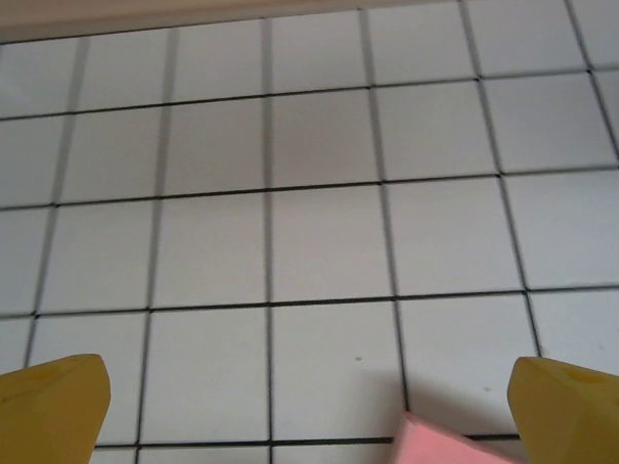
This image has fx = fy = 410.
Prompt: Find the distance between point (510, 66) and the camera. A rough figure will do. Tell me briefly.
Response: Seen from the camera, point (510, 66) lies at a depth of 38 cm.

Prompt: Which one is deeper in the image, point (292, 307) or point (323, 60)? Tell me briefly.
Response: Of the two, point (323, 60) and point (292, 307), the farther is point (323, 60).

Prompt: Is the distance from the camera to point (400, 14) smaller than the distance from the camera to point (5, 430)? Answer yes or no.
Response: No

